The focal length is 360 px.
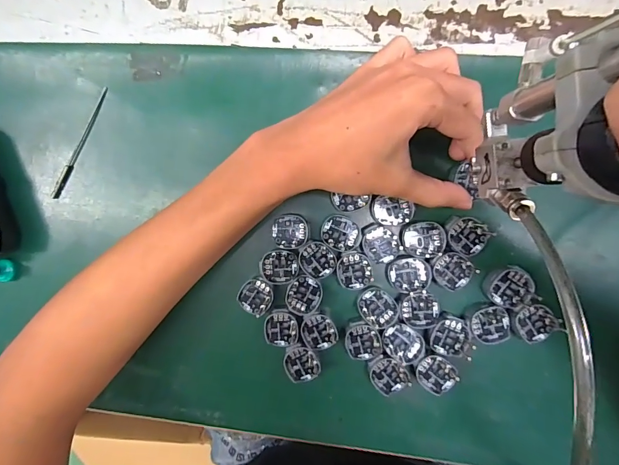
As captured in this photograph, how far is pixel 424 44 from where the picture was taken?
26.3cm

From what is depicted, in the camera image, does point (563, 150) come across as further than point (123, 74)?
No

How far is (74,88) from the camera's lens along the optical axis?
10.44 inches

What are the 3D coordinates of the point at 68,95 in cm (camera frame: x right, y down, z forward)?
(-19.4, -11.0, 26.6)

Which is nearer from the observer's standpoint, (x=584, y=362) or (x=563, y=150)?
(x=563, y=150)

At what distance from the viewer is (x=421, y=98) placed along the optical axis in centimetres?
20.4

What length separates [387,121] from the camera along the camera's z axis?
210 mm

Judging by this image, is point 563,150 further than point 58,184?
No

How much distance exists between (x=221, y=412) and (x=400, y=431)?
5.30 inches

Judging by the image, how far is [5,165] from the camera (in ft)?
0.91

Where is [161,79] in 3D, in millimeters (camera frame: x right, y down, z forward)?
(-114, -118, 262)

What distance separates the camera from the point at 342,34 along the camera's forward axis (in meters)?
0.26

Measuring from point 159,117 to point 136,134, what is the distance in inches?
0.91

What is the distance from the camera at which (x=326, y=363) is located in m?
0.28

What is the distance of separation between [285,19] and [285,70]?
38 millimetres

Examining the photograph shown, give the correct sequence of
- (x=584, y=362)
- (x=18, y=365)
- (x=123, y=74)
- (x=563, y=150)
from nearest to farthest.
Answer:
(x=563, y=150)
(x=584, y=362)
(x=18, y=365)
(x=123, y=74)

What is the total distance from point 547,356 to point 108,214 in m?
0.34

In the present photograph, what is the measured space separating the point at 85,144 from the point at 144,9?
0.381 feet

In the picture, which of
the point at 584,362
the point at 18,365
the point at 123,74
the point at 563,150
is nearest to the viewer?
the point at 563,150

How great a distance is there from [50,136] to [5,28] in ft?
0.32

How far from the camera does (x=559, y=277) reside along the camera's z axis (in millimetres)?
165

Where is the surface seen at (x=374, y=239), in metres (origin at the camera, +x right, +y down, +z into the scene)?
(0.045, 0.004, 0.268)

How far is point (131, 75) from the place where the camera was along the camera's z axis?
26.0 cm
